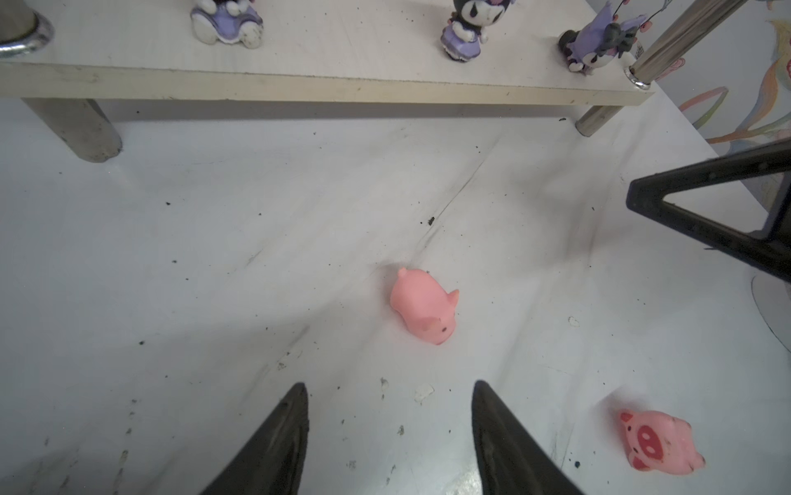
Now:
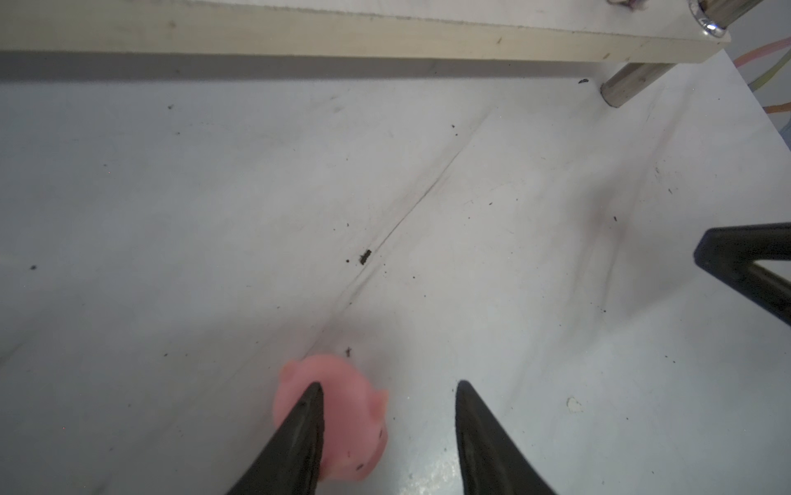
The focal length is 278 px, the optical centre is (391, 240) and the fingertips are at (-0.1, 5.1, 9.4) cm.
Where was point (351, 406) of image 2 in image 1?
[438, 296]
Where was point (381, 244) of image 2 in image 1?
[440, 215]
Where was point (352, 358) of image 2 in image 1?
[430, 275]
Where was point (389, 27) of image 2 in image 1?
[436, 87]
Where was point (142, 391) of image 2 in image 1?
[320, 281]
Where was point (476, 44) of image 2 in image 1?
[492, 96]
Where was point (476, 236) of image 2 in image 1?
[498, 213]
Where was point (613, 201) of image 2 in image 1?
[590, 197]
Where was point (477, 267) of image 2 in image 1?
[500, 232]
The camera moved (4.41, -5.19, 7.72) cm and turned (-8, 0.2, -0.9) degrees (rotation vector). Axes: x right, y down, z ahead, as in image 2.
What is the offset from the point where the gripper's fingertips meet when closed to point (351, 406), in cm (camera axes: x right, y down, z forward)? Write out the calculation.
Same point in image 1: (438, 296)
Lens distortion: small
Corrected for the turn = (438, 296) rotated by (8, -0.2, 0.9) degrees = (436, 257)
Shift in y = 257 − 406 = -149 px
Pixels from centre = 257 − 240 = 17 px
Depth = (focal length × move down − pixels from centre × move ahead) ÷ shift = (278 × (-5.19) − 17 × 7.72) ÷ (-149) = (-1442.82 − 131.24) ÷ (-149) = -1574.06 ÷ (-149) = 10.6 cm
Right of the camera ≈ -1.5 cm
Down from the camera ≈ 5.9 cm
Offset = (right, down, depth) − fingertips = (-1.5, 5.9, 10.6) − (-0.1, 5.1, 9.4) = (-1.4, 0.8, 1.2) cm
Would the fingertips close on that exact spot? maybe
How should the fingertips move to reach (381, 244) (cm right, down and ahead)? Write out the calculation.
Same point in image 1: (440, 215)
Lens distortion: small
Corrected for the turn = (440, 215) rotated by (8, -0.2, 0.9) degrees = (441, 176)
Shift in y = 176 − 244 = -68 px
Pixels from centre = 176 − 240 = -64 px
Depth = (focal length × move down − pixels from centre × move ahead) ÷ shift = (278 × (-5.19) − (-64) × 7.72) ÷ (-68) = (-1442.82 − (-494.08)) ÷ (-68) = -948.74 ÷ (-68) = 14.0 cm
Right of the camera = (x − centre x) × depth ÷ focal length = (381 − 391) × 14.0 ÷ 278 = -0.5 cm
Down from the camera = (y − centre y) × depth ÷ focal length = (244 − 240) × 14.0 ÷ 278 = 0.2 cm
Offset = (right, down, depth) − fingertips = (-0.5, 0.2, 14.0) − (-0.1, 5.1, 9.4) = (-0.4, -4.9, 4.6) cm
Would the fingertips close on that exact spot? no
